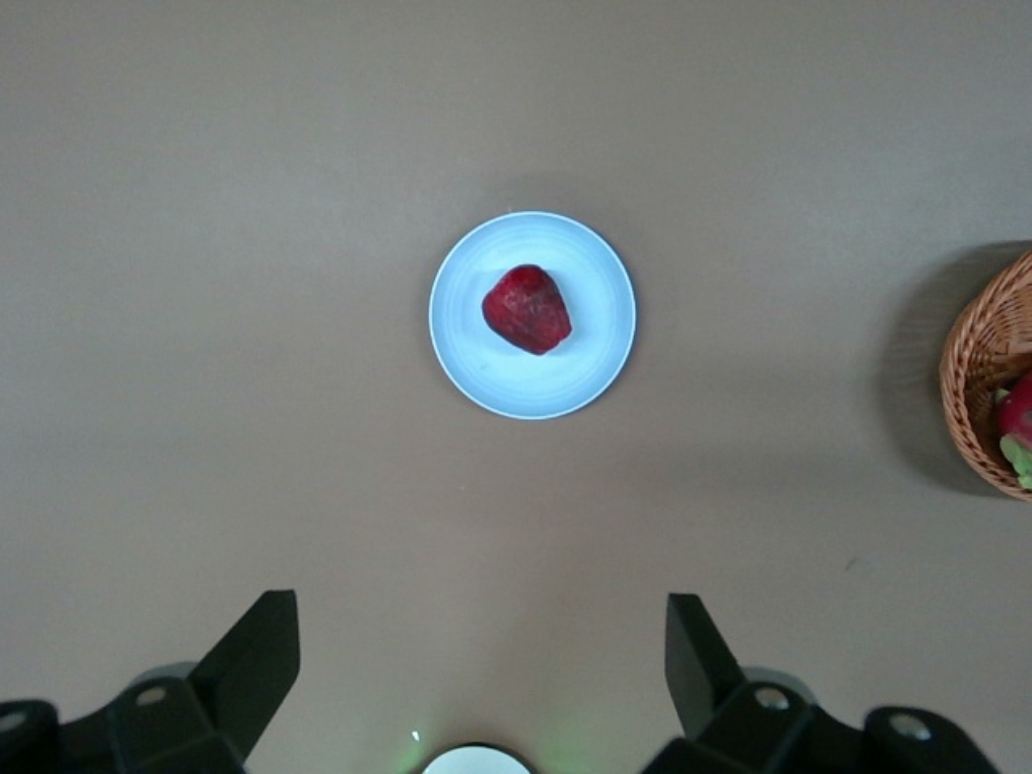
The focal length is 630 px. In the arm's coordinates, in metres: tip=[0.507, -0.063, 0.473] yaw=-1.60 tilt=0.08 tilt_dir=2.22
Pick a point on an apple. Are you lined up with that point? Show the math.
Apple: pixel (529, 308)
Going straight down, the gripper lands at: (541, 390)
Offset right in the image ≈ -0.007 m
Offset up in the image ≈ 0.082 m
Image right, in the arm's axes = (cos(yaw), sin(yaw)) = (cos(-1.60), sin(-1.60)) = (-0.029, -1.000)
Image up, in the arm's axes = (-sin(yaw), cos(yaw)) = (1.000, -0.029)
Move = offset right · image right + offset up · image up = -0.007 · (-0.029, -1.000) + 0.082 · (1.000, -0.029) = (0.082, 0.005) m
Goal = tip + move = (0.507, -0.063) + (0.082, 0.005) = (0.589, -0.058) m
Length of the move = √(0.082² + 0.005²) = 0.082 m
Lined up (within 0.02 m)? 0.082 ≥ 0.02, so no
